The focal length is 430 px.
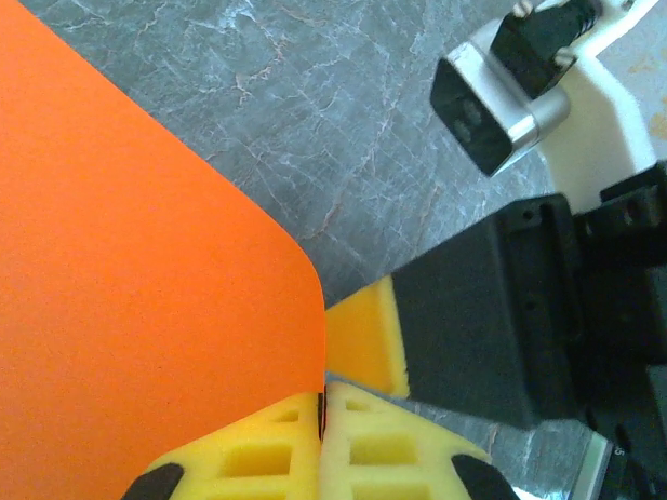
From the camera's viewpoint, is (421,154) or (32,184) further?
(421,154)

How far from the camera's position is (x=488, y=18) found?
13.14 inches

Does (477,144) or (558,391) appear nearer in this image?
(558,391)

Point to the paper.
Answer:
(124, 294)

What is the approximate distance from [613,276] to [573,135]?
5.3 centimetres

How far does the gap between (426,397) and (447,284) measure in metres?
0.03

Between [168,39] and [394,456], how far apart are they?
172mm

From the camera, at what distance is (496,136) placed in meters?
0.14

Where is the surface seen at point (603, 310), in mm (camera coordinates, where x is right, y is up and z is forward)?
(68, -15, 108)

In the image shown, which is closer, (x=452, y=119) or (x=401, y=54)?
(x=452, y=119)

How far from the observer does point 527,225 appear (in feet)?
0.40

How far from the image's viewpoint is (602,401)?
0.351 feet

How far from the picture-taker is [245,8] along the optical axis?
19.5 centimetres

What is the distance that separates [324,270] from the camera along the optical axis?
19.2 centimetres

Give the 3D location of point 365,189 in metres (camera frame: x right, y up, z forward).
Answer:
(0.016, 0.031, 0.217)

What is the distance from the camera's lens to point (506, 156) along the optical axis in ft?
0.47

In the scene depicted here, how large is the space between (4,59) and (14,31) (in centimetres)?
1.1

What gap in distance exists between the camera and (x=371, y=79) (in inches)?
9.32
